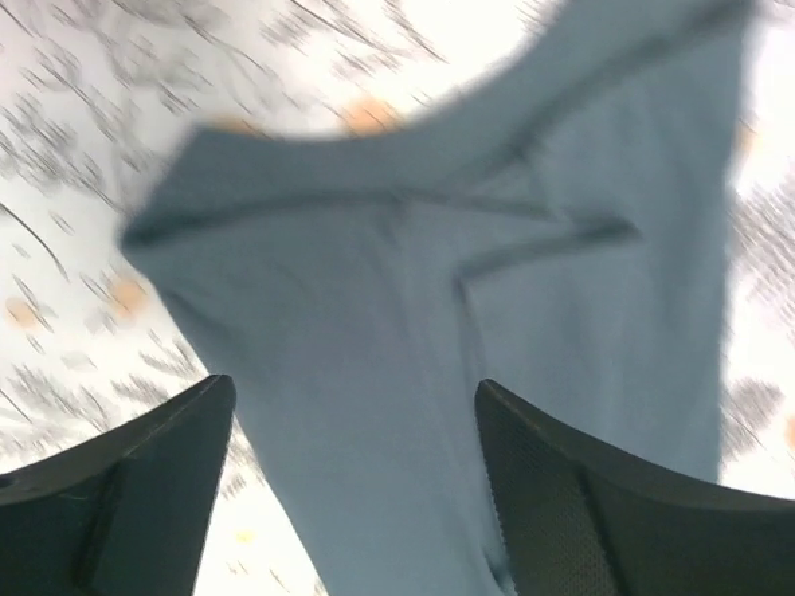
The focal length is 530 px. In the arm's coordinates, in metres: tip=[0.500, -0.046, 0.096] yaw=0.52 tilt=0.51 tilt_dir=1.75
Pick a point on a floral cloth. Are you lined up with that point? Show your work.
Floral cloth: pixel (67, 100)
Spot straight below the gripper: (317, 297)
Gap right in the image ~ -0.084 m
Gap up in the image ~ 0.077 m
Image right, in the arm's axes = (cos(yaw), sin(yaw)) = (cos(0.52), sin(0.52)) = (0.868, 0.497)
Image up, in the arm's axes = (-sin(yaw), cos(yaw)) = (-0.497, 0.868)
Move = gap right * image right + gap up * image up = -0.084 * (0.868, 0.497) + 0.077 * (-0.497, 0.868) = (-0.111, 0.025) m
Goal = tip + move = (0.500, -0.046) + (-0.111, 0.025) = (0.389, -0.021) m
Length of the move = sqrt((-0.111)**2 + 0.025**2) = 0.114 m
Lined up (within 0.02 m)? 0.114 >= 0.02, so no
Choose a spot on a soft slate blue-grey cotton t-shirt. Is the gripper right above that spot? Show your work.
Soft slate blue-grey cotton t-shirt: pixel (528, 240)
Spot straight below the gripper: (317, 297)
Gap right in the image ~ 0.092 m
Gap up in the image ~ 0.021 m
Image right, in the arm's axes = (cos(yaw), sin(yaw)) = (cos(0.52), sin(0.52)) = (0.868, 0.497)
Image up, in the arm's axes = (-sin(yaw), cos(yaw)) = (-0.497, 0.868)
Move = gap right * image right + gap up * image up = 0.092 * (0.868, 0.497) + 0.021 * (-0.497, 0.868) = (0.069, 0.064) m
Goal = tip + move = (0.500, -0.046) + (0.069, 0.064) = (0.569, 0.018) m
Length of the move = sqrt(0.069**2 + 0.064**2) = 0.094 m
Lined up (within 0.02 m)? 0.094 >= 0.02, so no
